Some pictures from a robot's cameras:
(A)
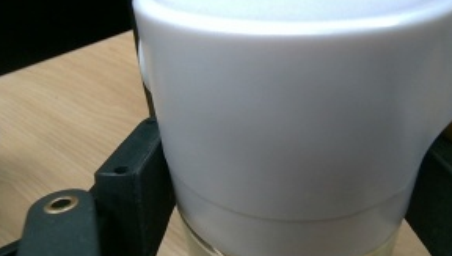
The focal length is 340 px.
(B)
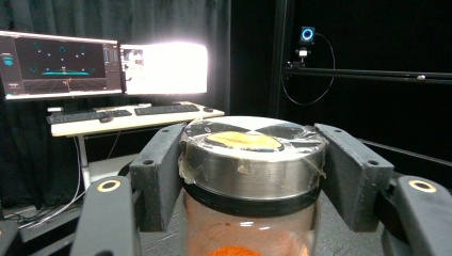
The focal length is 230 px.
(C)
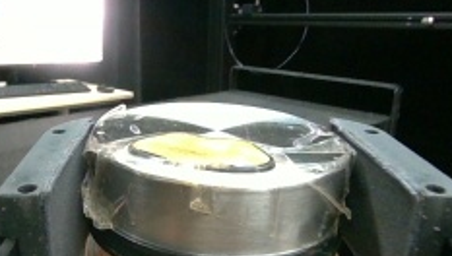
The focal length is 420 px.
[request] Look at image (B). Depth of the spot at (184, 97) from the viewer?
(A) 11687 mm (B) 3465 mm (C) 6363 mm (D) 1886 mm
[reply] D
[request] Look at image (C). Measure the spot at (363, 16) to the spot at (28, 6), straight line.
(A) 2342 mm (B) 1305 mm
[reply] B
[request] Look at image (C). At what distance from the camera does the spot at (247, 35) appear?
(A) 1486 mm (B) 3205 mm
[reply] A
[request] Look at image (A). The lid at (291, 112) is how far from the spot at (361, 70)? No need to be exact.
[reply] 12 mm
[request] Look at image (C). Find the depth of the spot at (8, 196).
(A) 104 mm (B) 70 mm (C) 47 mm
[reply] B
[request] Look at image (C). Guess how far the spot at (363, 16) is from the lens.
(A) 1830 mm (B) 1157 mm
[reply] B
